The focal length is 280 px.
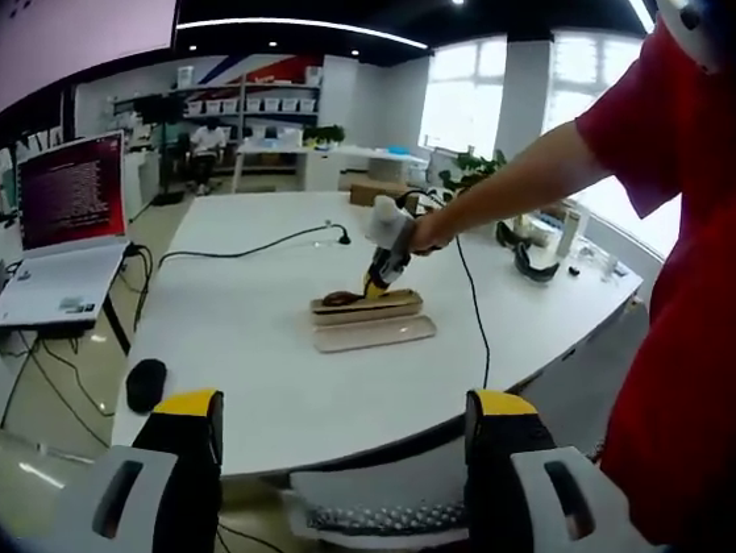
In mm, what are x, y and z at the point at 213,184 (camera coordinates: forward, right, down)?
(3976, -2563, -1515)

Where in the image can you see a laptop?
(67,244)

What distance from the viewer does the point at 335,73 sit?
4.717 metres

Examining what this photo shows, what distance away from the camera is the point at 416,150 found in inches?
176.61

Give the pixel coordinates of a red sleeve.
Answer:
(633, 129)

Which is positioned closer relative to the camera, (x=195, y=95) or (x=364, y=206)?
(x=364, y=206)

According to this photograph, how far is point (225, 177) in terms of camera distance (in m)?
4.402

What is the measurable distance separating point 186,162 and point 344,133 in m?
2.690

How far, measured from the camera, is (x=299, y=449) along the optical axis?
0.302 meters

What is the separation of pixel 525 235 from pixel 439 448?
1.055 metres

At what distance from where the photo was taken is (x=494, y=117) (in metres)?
2.826

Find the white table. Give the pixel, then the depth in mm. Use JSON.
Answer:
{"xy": [245, 329], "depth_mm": 471}

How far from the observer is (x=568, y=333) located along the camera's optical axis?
58.3 centimetres

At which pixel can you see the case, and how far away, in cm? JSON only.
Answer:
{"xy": [368, 307], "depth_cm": 55.2}

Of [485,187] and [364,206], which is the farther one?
[364,206]

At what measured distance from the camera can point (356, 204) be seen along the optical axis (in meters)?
1.215

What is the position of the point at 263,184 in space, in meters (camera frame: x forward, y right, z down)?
(4.012, -1.629, -1.432)

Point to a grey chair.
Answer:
(393,512)

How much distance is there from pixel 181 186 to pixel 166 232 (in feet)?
6.567

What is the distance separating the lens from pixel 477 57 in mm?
2775

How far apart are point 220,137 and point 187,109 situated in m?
1.554

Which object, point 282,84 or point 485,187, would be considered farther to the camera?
point 282,84
